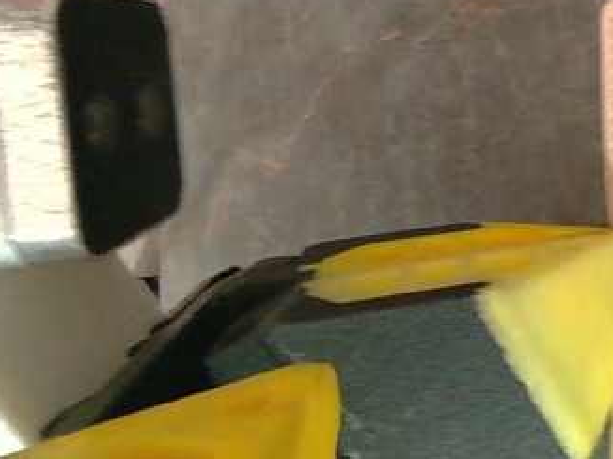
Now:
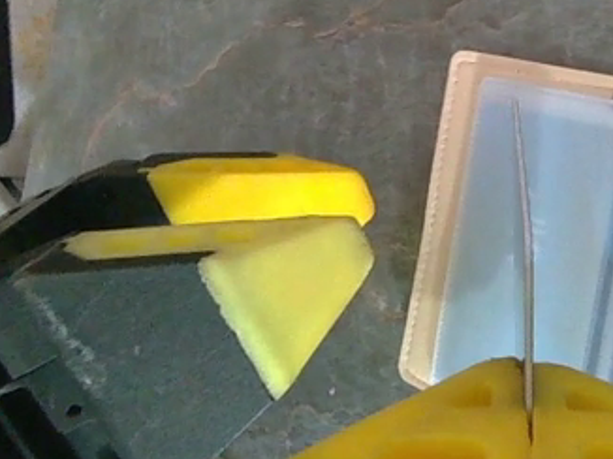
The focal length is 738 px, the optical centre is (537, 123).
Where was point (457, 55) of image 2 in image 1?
[609, 7]
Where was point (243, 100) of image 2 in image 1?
[347, 144]
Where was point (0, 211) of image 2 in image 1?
[146, 313]
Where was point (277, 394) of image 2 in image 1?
moved
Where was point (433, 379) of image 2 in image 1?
out of view
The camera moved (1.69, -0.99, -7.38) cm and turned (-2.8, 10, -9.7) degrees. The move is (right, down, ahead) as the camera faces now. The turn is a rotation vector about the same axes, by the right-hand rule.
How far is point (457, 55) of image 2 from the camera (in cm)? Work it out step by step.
Match in image 1: (609, 7)
Lens distortion: small
Corrected for the turn = (609, 7) rotated by (2.8, -10, 9.7) degrees = (502, -27)
Disparity in y = -27 − 55 = -82 px
Pixels from centre = -27 − 123 = -150 px
Depth = (focal length × move down − pixels from centre × move ahead) ÷ disparity = (738 × (-0.99) − (-150) × (-7.38)) ÷ (-82) = (-730.62 − 1107) ÷ (-82) = -1837.62 ÷ (-82) = 22.4 cm
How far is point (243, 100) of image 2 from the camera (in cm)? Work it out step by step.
Match in image 1: (347, 144)
Lens distortion: small
Corrected for the turn = (347, 144) rotated by (2.8, -10, 9.7) degrees = (204, 62)
Disparity in x = 204 − 243 = -39 px
Pixels from centre = 204 − 537 = -333 px
Depth = (focal length × move right − pixels from centre × move ahead) ÷ disparity = (738 × 1.69 − (-333) × (-7.38)) ÷ (-39) = (1247.22 − 2457.54) ÷ (-39) = -1210.32 ÷ (-39) = 31.0 cm
